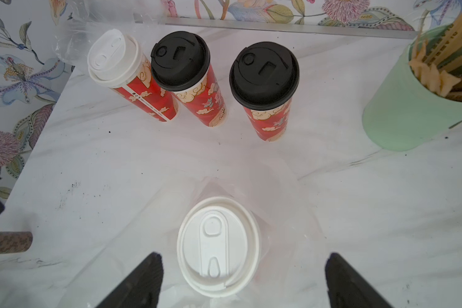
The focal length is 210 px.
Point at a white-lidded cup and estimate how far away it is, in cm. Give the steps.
Position in the image: (219, 232)
Edges: (177, 247), (260, 247)
Size in the image = 260 − 177 = 83 px
True size ≈ 8.3 cm
Distance = focal length × true size ÷ size in the image = 210 × 8.3 ÷ 83 = 21.0 cm
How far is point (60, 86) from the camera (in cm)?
62.6
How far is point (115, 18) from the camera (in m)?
0.532
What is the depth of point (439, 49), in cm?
26.1
